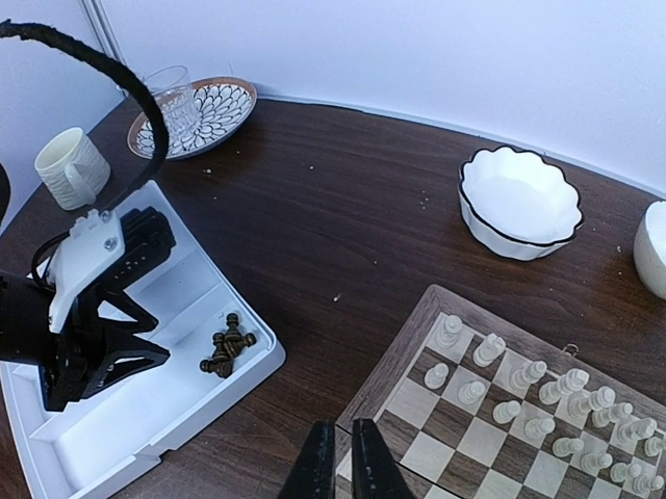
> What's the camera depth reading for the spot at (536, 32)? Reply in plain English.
The camera is 32.4 cm from the spot at (536, 32).
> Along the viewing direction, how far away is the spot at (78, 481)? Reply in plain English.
Looks like 21.6 cm.
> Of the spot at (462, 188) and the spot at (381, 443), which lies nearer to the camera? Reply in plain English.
That's the spot at (381, 443).
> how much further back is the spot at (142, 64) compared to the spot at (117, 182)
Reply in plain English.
Roughly 14.6 cm farther from the camera.
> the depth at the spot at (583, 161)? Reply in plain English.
The depth is 42.3 cm.
